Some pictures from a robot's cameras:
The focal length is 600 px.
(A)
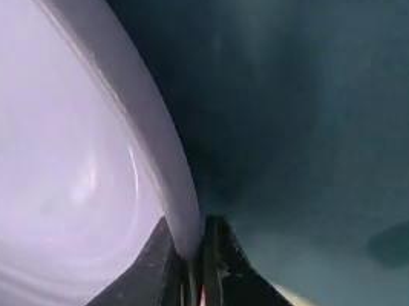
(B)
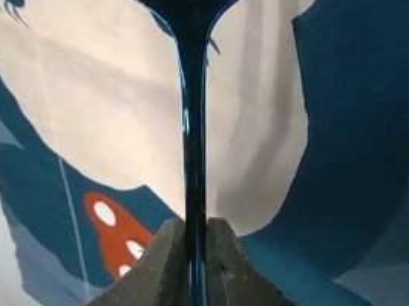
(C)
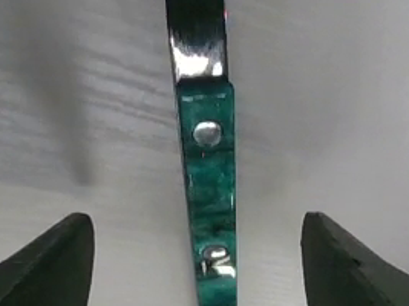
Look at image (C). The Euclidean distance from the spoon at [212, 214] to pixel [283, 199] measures 2.5 cm.
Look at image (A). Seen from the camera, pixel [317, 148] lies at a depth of 12.1 cm.
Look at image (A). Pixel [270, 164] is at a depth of 13.0 cm.
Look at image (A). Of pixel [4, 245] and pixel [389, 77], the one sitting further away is pixel [4, 245].
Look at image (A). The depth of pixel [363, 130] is 11.3 cm.
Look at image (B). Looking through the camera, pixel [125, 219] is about 19.3 cm away.
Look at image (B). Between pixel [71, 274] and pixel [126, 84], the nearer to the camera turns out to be pixel [126, 84].
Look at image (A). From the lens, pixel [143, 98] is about 10.4 cm away.
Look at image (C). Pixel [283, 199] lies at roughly 16.5 cm from the camera.
